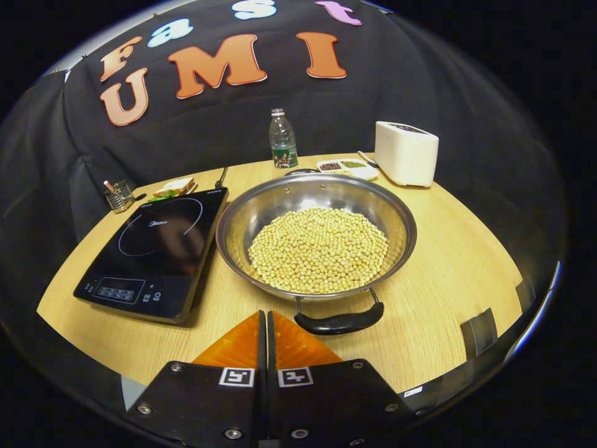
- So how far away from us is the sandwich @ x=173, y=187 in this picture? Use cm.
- about 48.0 cm
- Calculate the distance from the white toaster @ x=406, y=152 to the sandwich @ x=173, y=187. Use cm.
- about 63.1 cm
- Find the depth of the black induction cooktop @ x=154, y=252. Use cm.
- about 23.6 cm
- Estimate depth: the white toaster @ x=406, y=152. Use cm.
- about 41.4 cm
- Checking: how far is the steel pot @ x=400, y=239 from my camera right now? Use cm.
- about 23.2 cm
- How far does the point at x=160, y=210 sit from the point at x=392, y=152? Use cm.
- about 57.0 cm
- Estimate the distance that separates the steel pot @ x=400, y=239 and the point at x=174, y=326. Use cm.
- about 31.1 cm
